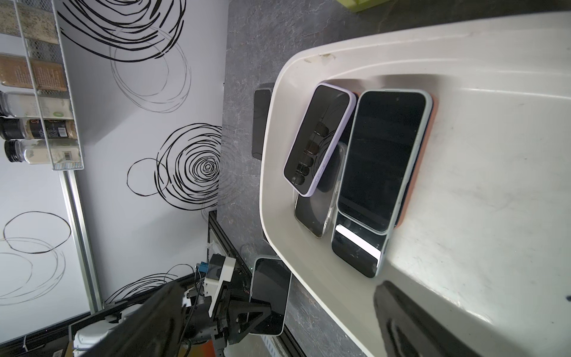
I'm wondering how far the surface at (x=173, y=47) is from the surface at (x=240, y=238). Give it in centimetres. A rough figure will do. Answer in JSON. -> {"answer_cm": 55}
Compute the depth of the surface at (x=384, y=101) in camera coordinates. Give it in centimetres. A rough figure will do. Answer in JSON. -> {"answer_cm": 22}
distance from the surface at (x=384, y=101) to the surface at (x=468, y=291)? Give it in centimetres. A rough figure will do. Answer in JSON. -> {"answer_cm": 20}
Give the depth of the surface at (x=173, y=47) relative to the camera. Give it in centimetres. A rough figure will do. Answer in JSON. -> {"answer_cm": 57}
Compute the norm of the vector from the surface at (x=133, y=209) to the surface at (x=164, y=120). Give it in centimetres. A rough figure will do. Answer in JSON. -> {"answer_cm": 30}
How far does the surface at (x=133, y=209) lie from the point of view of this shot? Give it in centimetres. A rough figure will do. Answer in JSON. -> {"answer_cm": 66}
